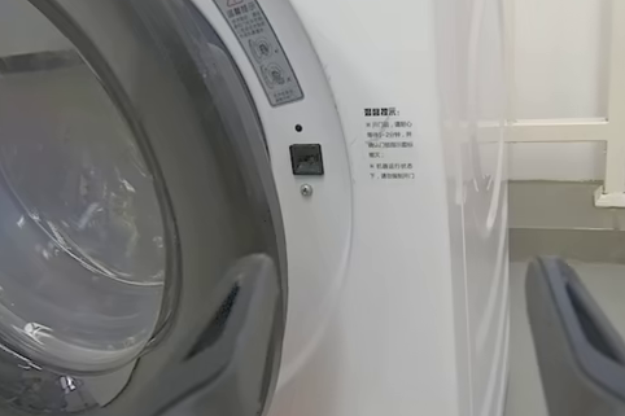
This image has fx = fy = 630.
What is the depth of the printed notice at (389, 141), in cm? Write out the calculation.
True size ≈ 4.6 cm
Opposite edges: (387, 106), (392, 179)
Size in the image = √((392 − 387)² + (179 − 106)²) = 73 px
Depth = focal length × true size / size in the image = 630 × 4.6 / 73 = 39.7 cm
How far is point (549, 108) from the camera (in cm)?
134.7
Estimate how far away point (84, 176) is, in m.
0.523
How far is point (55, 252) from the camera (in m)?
0.559
